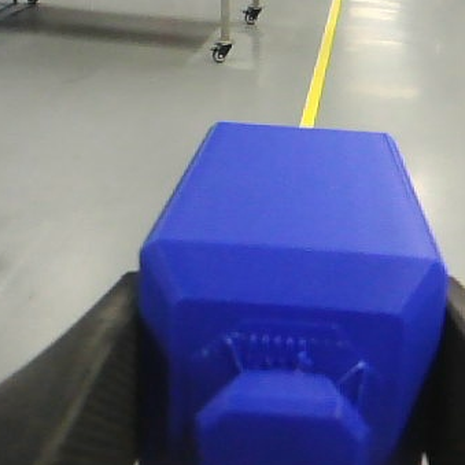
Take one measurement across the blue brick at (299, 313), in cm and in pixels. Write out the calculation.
True size ≈ 4.5 cm
Endpoints: (139, 313), (445, 313)
Apparent size = 445 - 139 = 306 px
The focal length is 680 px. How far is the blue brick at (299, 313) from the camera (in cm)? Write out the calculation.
Distance = focal length × true size / apparent size = 680 × 4.5 / 306 = 10.0 cm
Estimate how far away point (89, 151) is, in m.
2.40
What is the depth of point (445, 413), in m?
0.10
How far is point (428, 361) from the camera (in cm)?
10.2
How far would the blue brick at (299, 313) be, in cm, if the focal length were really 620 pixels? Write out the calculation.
Distance = focal length × true size / apparent size = 620 × 4.5 / 306 = 9.1 cm
